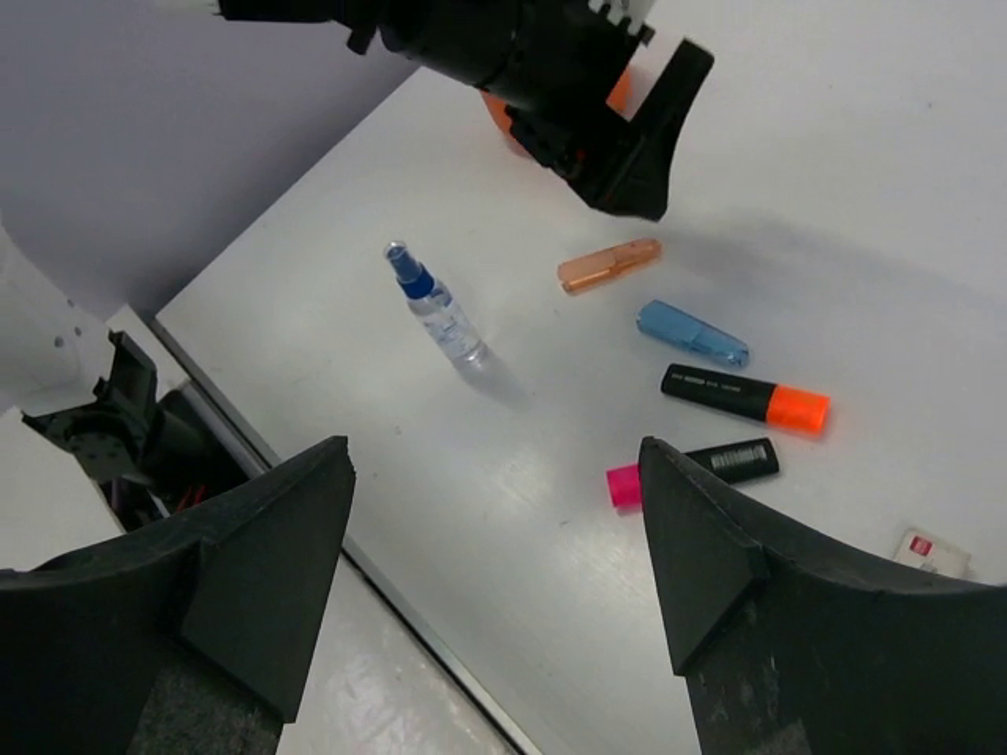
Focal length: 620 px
The physical width of the bottle at (x=435, y=307) comes out to 3.1 centimeters.
Of the orange-capped highlighter at (x=589, y=271) and the orange cap at (x=795, y=409), the camera is farther from the orange-capped highlighter.
